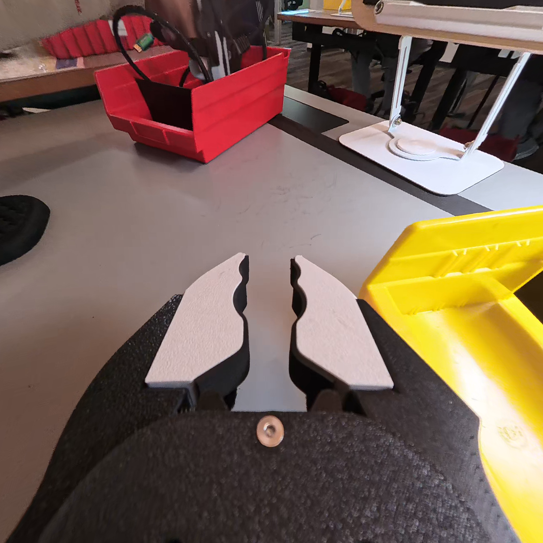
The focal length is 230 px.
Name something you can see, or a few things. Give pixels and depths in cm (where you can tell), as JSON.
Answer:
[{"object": "yellow bin", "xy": [455, 308], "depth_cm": 20.5}, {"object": "green plug", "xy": [144, 41]}, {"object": "red bin", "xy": [235, 103], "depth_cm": 37.5}, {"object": "grey table", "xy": [176, 235], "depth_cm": 28.0}]

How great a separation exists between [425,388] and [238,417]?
0.05 metres

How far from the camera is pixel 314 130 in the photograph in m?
0.46

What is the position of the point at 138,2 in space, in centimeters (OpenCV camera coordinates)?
(-18.2, -36.8, 31.1)

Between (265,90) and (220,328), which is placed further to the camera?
(265,90)

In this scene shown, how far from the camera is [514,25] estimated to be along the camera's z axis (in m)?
0.21

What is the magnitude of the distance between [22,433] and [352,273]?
0.29m

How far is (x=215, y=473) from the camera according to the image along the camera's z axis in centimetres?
4.3

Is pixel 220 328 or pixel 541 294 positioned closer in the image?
pixel 220 328

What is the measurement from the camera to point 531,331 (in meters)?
0.18

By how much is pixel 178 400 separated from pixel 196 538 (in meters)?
0.03

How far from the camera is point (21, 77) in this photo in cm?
51.6

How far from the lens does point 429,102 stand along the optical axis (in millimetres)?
2479

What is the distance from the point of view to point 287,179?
35.0cm

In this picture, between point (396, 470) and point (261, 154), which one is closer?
point (396, 470)

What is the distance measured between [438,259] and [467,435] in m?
0.12

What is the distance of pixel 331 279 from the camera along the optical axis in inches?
4.15

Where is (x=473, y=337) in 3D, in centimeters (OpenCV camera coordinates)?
(16.9, 5.5, 19.0)
